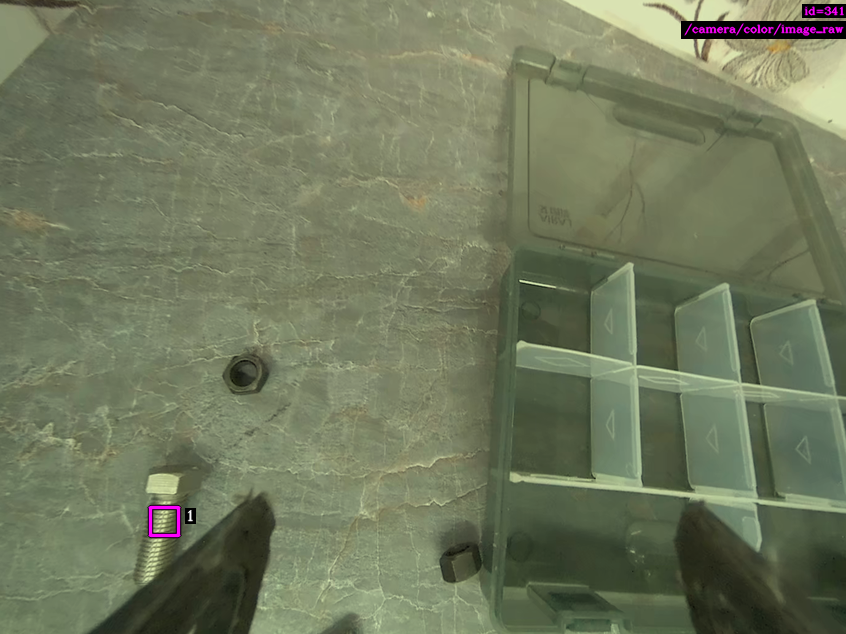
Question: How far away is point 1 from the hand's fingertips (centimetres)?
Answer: 20.1 centimetres

